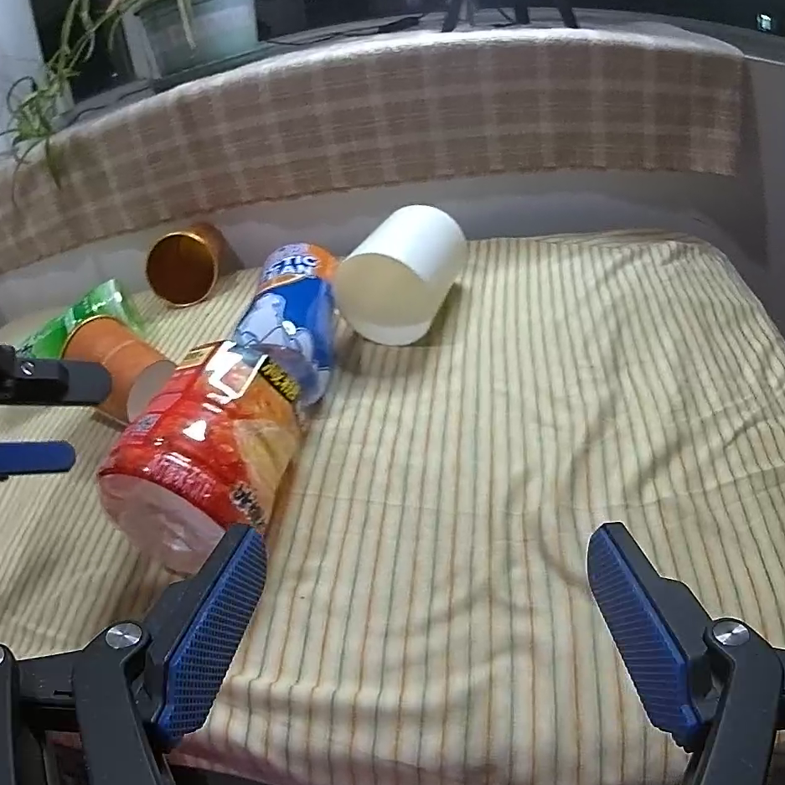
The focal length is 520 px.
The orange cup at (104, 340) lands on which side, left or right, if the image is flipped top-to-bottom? left
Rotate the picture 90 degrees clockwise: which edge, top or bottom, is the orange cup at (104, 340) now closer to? top
